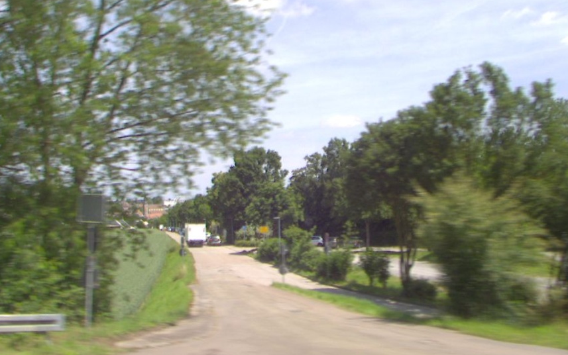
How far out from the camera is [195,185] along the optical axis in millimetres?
19713

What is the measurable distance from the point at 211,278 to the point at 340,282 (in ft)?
34.0

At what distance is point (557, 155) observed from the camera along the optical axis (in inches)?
1052

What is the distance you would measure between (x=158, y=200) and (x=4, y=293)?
30.1ft

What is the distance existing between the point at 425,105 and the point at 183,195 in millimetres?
15516

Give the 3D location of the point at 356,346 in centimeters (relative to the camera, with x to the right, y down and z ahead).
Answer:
(142, 321, 1266)

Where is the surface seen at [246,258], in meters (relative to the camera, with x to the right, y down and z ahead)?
(-3.97, 8.34, 69.00)

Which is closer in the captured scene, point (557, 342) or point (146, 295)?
point (557, 342)

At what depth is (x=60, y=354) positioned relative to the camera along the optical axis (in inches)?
443

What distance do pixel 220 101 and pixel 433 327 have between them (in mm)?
7701

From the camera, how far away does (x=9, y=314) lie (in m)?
11.3

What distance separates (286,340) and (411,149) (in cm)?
1985

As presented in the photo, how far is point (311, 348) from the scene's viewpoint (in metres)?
12.4

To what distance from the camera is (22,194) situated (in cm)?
1428

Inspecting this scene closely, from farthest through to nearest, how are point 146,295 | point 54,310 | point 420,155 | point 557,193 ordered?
point 146,295 → point 420,155 → point 557,193 → point 54,310

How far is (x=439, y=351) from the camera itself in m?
12.2

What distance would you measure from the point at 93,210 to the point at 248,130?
5714 mm

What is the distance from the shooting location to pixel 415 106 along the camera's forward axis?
32.8m

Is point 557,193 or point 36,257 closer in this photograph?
point 36,257

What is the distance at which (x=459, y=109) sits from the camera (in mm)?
29090

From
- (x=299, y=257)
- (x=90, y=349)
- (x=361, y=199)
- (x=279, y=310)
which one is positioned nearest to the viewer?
(x=90, y=349)

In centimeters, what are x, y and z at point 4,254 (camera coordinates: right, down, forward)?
(-571, 150, 1293)

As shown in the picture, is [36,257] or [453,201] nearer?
[36,257]
